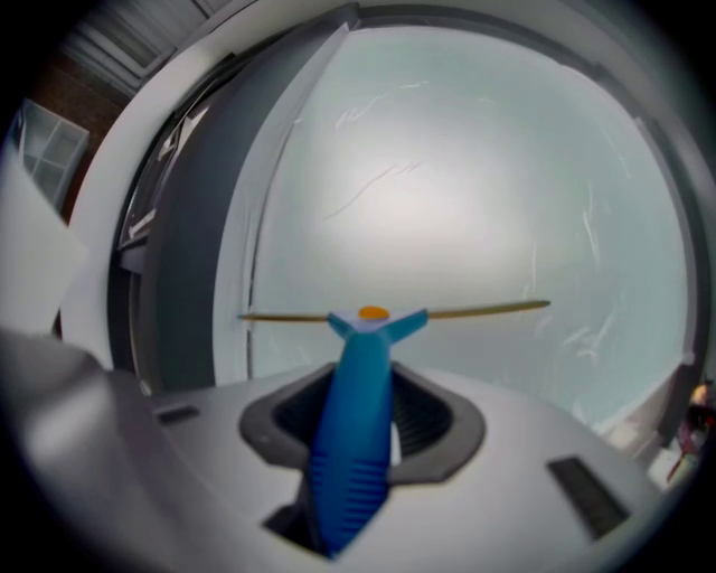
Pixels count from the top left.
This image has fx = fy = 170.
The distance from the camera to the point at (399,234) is 171 mm.
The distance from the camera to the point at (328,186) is 194 mm.
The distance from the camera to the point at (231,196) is 159 mm.
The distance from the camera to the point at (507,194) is 148 mm.
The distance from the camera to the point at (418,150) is 173 mm.
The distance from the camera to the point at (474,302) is 150 mm.
